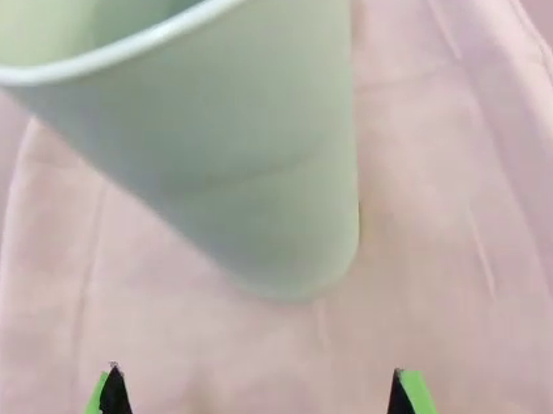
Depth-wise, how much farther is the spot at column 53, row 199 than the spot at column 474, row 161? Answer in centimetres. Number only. 5.1
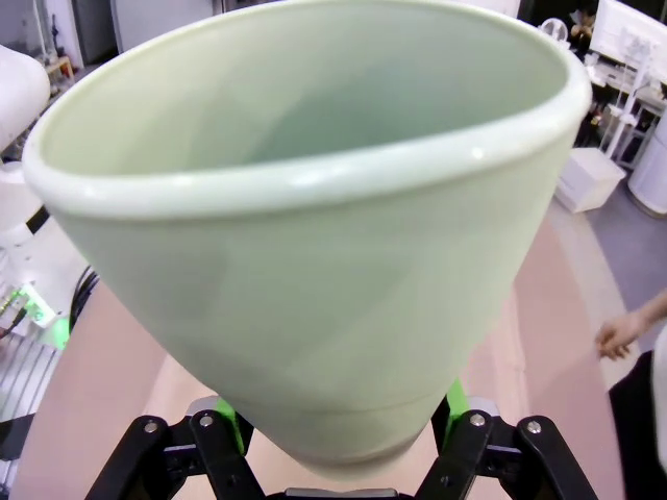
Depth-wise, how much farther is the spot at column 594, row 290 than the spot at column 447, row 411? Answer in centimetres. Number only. 136.0
